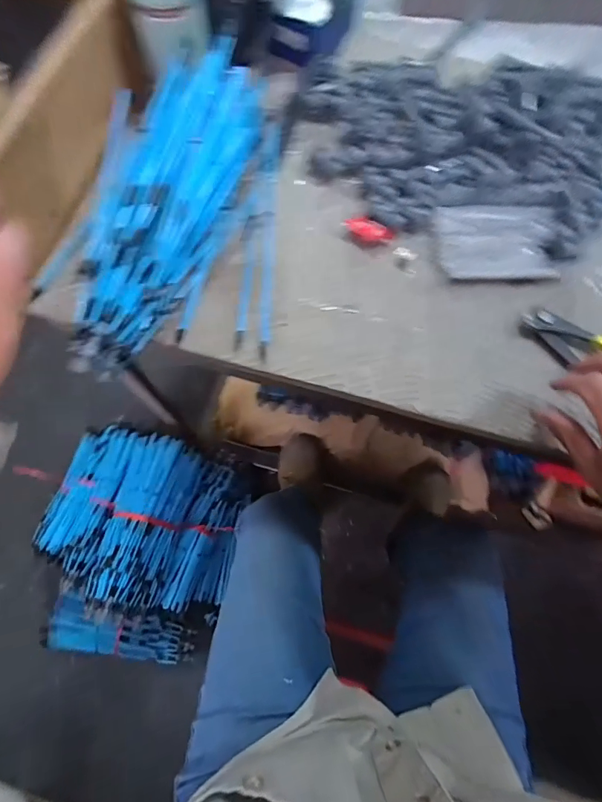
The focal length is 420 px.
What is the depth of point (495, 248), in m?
0.40
